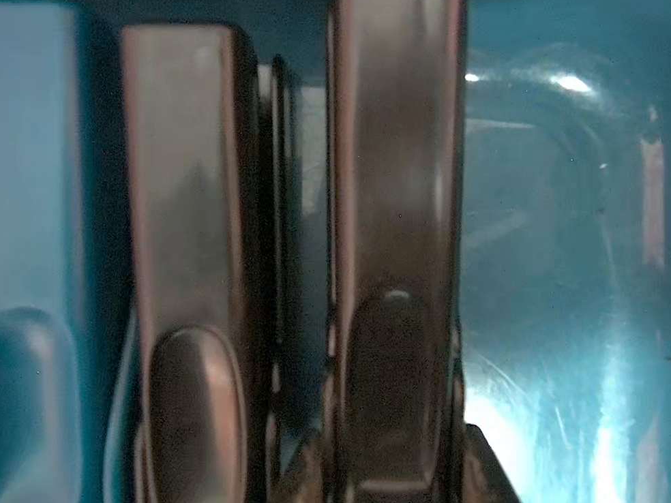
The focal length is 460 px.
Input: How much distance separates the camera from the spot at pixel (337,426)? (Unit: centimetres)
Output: About 8.5 centimetres
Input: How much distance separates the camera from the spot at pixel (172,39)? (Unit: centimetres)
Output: About 7.6 centimetres
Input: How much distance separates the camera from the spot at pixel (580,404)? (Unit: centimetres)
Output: About 12.0 centimetres
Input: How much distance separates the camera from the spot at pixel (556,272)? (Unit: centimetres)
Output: About 11.4 centimetres
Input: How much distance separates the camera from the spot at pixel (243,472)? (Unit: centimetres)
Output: About 9.0 centimetres
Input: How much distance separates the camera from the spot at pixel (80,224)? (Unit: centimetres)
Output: About 8.3 centimetres
